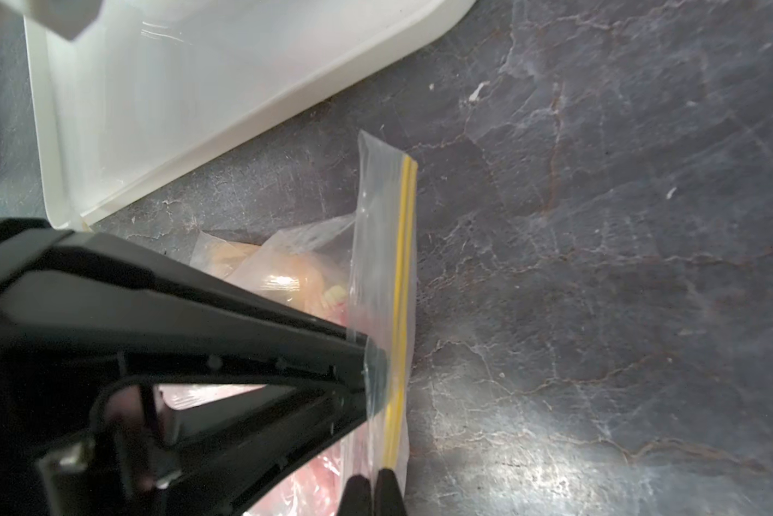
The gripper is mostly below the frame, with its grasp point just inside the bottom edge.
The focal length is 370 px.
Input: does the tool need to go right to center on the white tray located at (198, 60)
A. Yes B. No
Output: B. No
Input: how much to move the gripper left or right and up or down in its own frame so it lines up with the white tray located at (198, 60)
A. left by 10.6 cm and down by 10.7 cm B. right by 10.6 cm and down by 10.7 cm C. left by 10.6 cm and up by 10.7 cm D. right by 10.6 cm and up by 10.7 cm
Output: C. left by 10.6 cm and up by 10.7 cm
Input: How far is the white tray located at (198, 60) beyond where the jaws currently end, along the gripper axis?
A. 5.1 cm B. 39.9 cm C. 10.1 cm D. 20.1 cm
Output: D. 20.1 cm
